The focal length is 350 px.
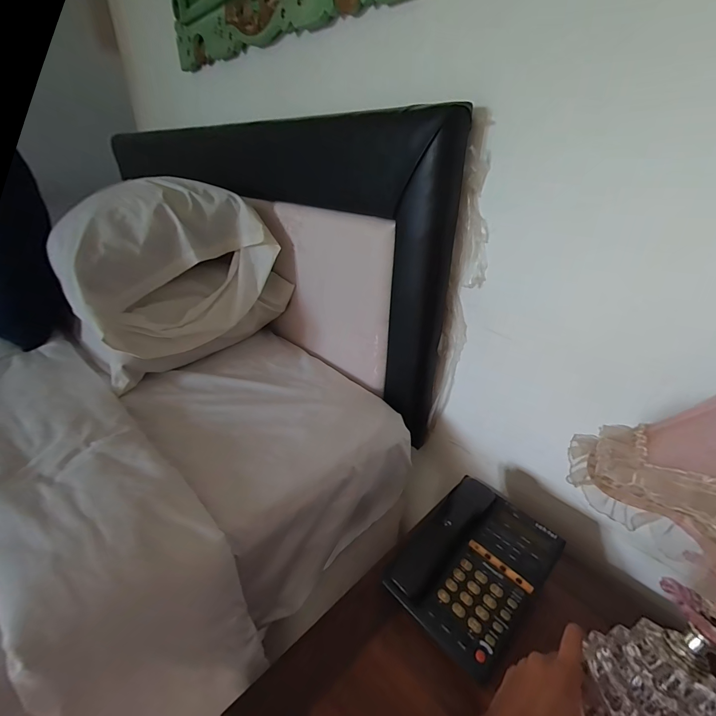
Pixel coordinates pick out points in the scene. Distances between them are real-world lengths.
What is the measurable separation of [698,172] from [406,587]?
25.86 inches

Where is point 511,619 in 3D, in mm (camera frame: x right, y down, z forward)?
(192, 325, 439)

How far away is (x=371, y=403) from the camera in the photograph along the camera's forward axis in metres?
0.719

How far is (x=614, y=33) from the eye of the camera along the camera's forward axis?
0.433 m

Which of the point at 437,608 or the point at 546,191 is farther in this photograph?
the point at 546,191

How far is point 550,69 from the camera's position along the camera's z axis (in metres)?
0.455

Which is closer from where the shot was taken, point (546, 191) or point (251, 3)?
point (546, 191)

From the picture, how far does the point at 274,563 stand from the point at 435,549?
234 millimetres

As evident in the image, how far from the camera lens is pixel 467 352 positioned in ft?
2.110

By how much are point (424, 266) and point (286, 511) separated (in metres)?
0.442

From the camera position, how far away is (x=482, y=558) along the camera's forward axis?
499 millimetres

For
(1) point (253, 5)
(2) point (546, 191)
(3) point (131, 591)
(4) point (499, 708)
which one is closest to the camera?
(4) point (499, 708)

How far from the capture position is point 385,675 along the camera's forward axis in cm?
41.9

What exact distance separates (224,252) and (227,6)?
0.493 m

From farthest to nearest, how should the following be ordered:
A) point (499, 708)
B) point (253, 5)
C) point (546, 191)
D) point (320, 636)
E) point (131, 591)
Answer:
1. point (253, 5)
2. point (546, 191)
3. point (320, 636)
4. point (131, 591)
5. point (499, 708)

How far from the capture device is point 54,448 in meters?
0.492

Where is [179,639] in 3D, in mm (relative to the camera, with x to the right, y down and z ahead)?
(-197, 311, 389)

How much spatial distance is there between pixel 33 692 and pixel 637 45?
3.082 ft

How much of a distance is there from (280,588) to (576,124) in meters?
0.787

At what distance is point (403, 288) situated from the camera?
62.9 cm

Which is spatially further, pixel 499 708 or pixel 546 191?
pixel 546 191

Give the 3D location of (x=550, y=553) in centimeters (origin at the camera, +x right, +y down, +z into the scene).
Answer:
(27.0, 27.3, 49.3)

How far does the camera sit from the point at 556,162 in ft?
1.638
